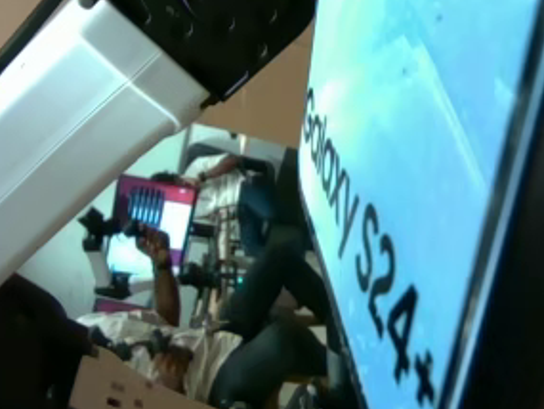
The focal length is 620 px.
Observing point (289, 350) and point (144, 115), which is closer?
point (144, 115)

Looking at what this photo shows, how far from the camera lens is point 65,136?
24.3 cm

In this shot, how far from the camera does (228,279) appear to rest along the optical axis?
8.016ft

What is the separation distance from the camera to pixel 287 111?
86.8cm

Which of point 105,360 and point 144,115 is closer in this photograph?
point 144,115

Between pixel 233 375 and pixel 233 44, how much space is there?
67.03 inches

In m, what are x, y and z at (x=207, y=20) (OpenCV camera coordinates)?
(-0.021, -0.062, 0.212)

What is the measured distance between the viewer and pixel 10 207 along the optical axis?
10.20 inches

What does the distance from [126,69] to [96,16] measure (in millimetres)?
20

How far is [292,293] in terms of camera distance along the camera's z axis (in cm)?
218.5

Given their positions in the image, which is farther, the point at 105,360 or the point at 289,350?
the point at 289,350

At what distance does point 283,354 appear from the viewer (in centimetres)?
176.7

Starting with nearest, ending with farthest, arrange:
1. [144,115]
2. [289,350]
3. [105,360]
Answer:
[144,115], [105,360], [289,350]

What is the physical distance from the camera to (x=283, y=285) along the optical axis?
7.221 ft

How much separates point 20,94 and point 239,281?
218.3 cm

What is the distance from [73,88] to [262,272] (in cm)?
200.2

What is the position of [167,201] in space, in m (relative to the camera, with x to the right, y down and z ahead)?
(-0.459, -0.014, 2.903)

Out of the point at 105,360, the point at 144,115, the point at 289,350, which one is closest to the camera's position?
the point at 144,115

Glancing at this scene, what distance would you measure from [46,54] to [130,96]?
0.031 m

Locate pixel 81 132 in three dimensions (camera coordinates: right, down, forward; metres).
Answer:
(-0.069, -0.027, 0.242)

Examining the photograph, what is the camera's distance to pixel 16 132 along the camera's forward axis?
24.3 centimetres

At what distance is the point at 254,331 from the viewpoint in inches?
82.33
